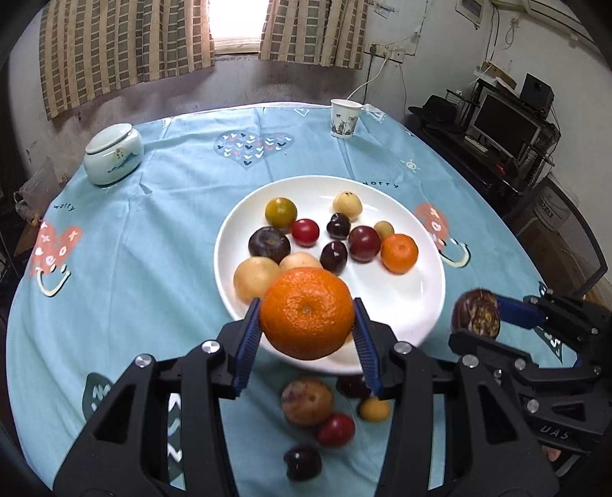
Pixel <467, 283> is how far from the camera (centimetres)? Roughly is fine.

27 cm

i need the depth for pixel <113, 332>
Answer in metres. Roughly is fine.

0.18 m

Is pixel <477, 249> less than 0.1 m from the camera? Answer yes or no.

no

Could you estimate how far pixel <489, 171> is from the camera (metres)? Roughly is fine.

0.77 m

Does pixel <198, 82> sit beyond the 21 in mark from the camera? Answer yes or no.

yes

